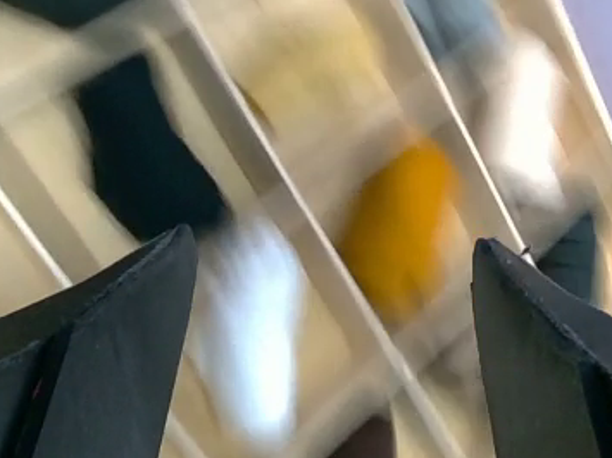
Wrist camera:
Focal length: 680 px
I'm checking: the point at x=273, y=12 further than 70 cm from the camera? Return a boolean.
false
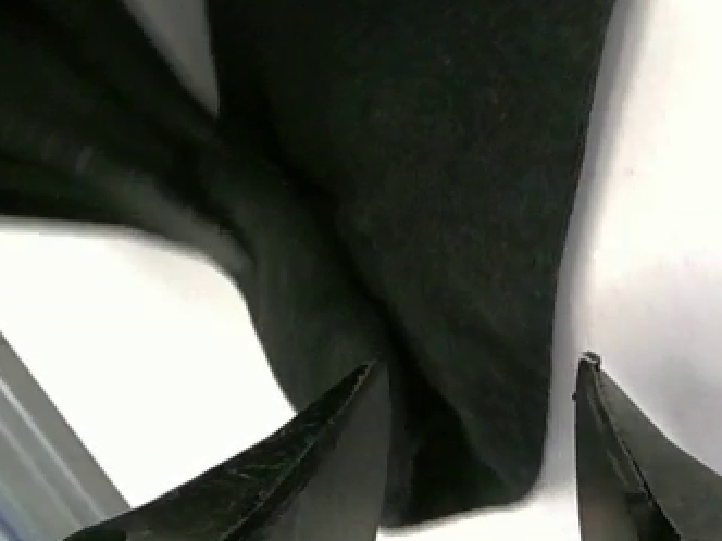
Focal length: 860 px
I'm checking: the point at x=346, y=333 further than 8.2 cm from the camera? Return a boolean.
true
